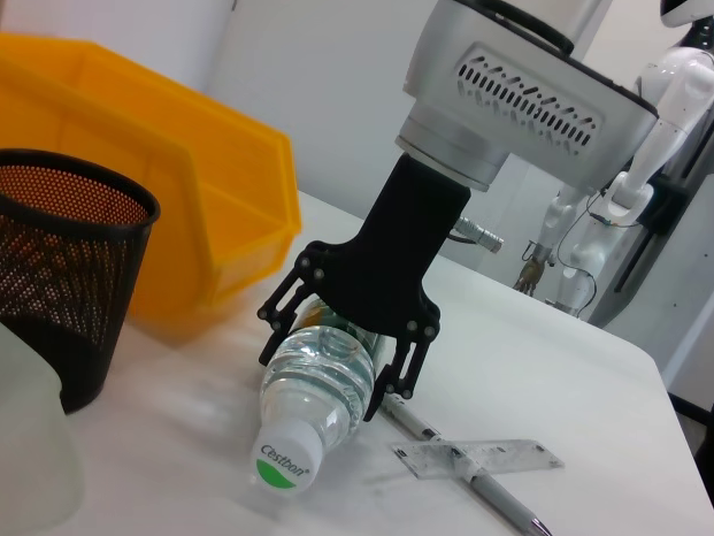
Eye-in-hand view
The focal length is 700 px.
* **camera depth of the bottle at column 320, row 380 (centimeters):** 36.0
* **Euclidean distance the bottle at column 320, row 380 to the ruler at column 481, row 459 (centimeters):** 14.6
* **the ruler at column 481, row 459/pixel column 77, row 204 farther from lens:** ruler at column 481, row 459
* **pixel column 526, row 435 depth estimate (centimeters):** 50.4
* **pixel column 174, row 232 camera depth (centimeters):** 40.7
